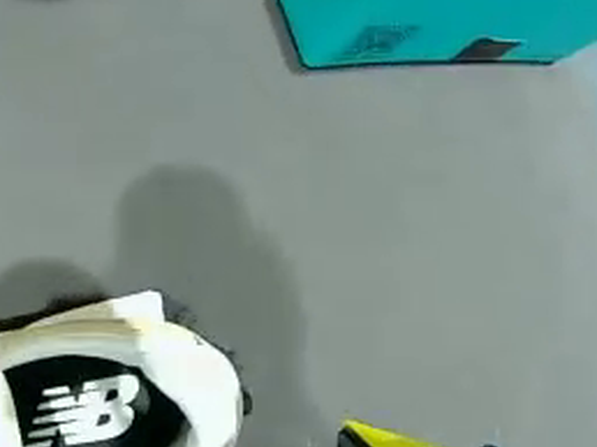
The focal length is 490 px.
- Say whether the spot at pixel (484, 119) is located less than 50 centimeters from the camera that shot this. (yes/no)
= Yes
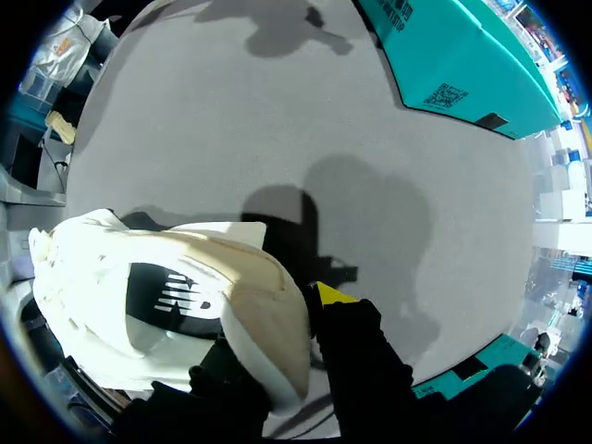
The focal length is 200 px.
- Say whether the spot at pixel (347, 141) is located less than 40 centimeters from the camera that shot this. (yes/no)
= Yes
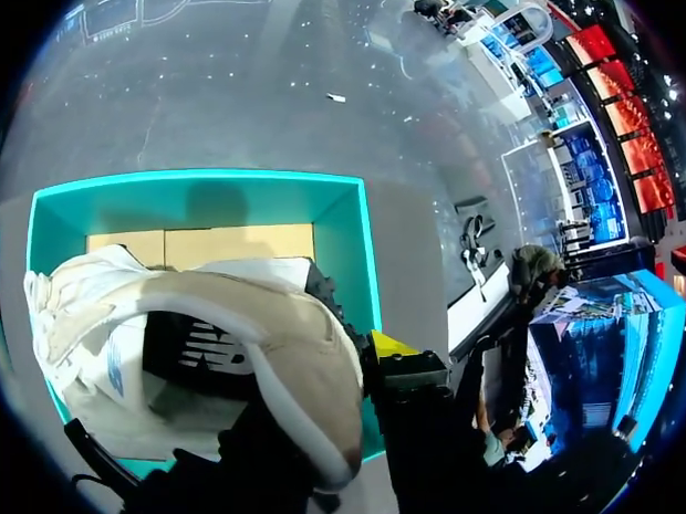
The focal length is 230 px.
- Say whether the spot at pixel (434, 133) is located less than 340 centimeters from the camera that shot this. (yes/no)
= Yes
